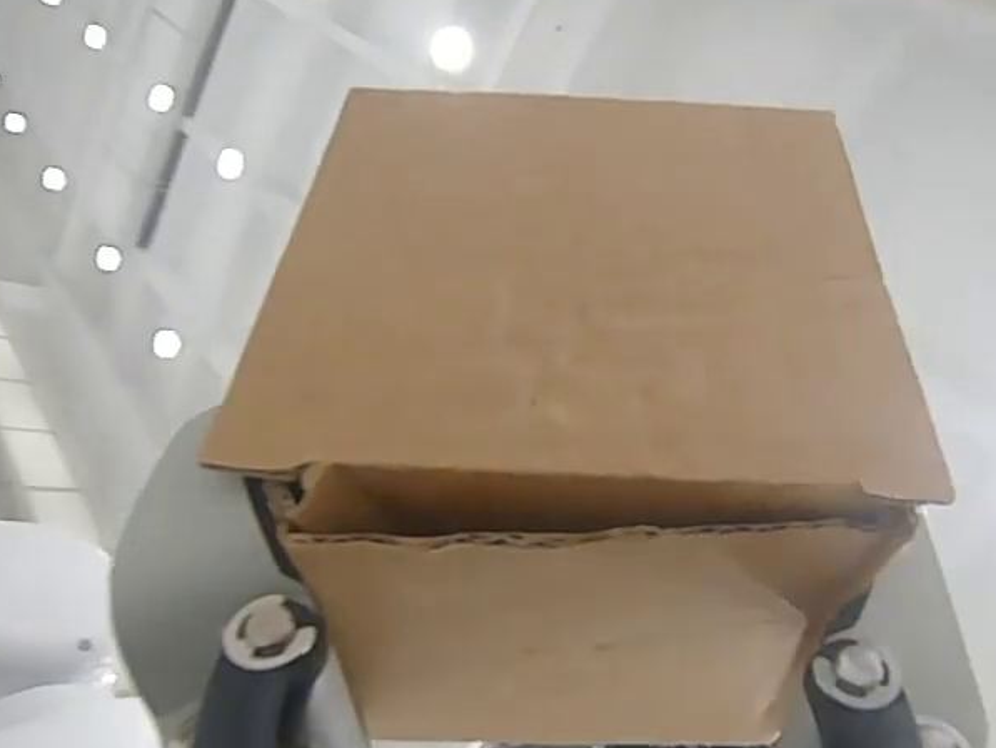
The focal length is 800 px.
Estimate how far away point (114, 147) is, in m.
6.720
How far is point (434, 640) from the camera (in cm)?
10.1
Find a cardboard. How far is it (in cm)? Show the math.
Position in the image: (576, 383)
Edge pixels: (220, 409), (932, 432)
Size in the image = √((932 - 220)² + (432 - 409)²) = 712 px
True size ≈ 8.0 cm
Depth = focal length × true size / size in the image = 800 × 8.0 / 712 = 9.0 cm
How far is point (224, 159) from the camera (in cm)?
629.9
